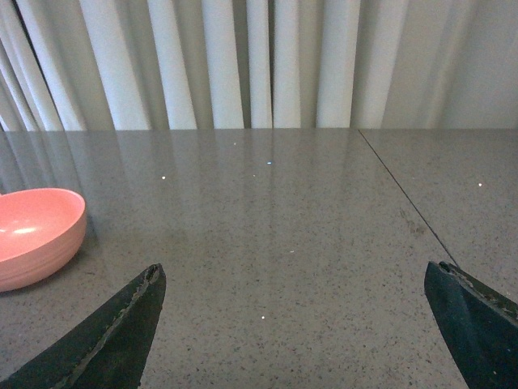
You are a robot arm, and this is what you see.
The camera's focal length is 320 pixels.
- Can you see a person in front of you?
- No, nobody is in view.
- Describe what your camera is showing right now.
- I see a grey, speckled flat surface with a pink bowl partly cut off at the left edge. Pale vertical folds like a curtain run along the back, and two dark gripper fingers reach in from the lower left and right.
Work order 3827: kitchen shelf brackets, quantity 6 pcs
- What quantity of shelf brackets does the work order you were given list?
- The work order lists 6 pcs of shelf brackets.
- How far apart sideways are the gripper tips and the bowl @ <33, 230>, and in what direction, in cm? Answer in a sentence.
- Compared with the fingertips, the bowl @ <33, 230> sits off to the side by 27.8 cm left.
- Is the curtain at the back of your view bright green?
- No, the curtain-like backdrop is a pale, whitish colour.
